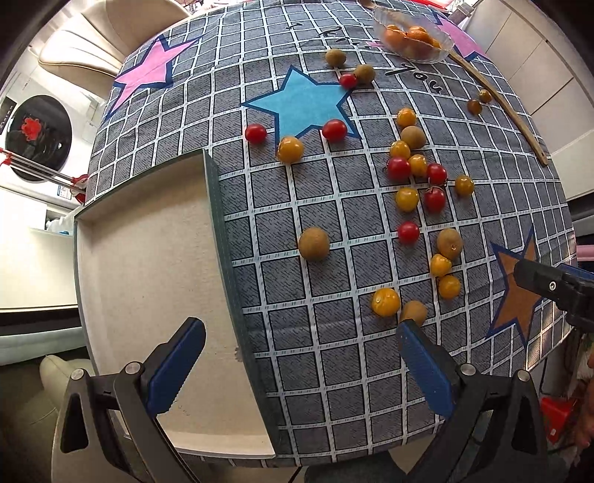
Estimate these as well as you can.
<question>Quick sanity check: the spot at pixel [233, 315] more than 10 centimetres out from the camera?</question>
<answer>yes</answer>
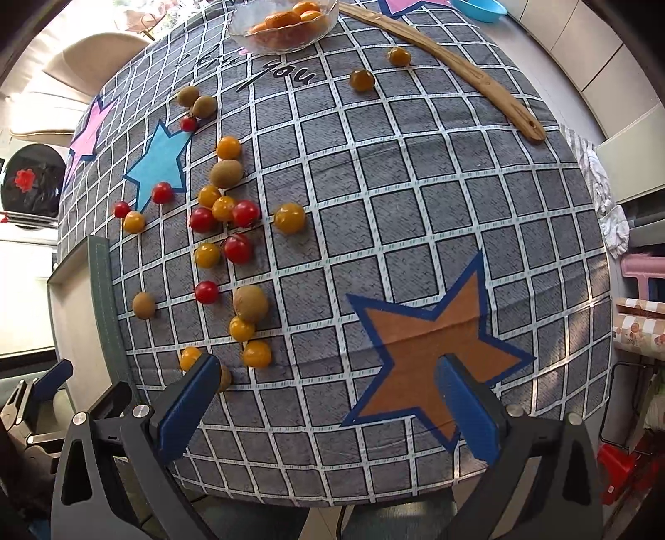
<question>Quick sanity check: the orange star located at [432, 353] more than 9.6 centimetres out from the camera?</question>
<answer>yes</answer>
